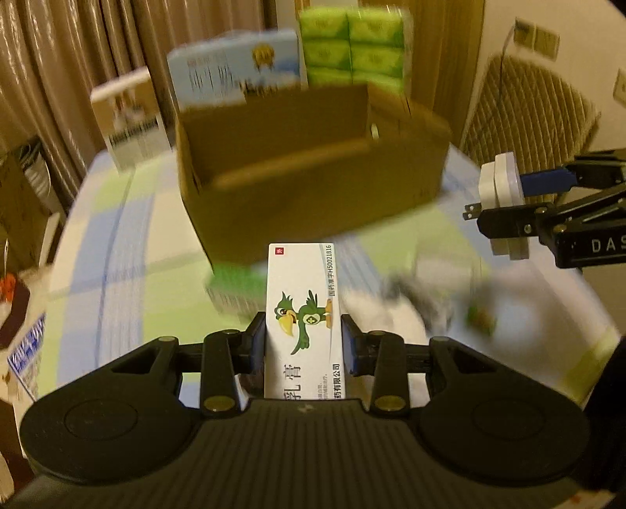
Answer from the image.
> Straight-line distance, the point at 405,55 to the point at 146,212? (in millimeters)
approximately 626 mm
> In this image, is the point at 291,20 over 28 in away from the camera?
yes
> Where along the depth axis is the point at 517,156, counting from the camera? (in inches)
approximately 28 in
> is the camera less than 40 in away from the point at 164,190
yes
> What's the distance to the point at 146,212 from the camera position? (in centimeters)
approximately 44 cm
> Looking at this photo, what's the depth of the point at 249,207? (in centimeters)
approximately 28 cm
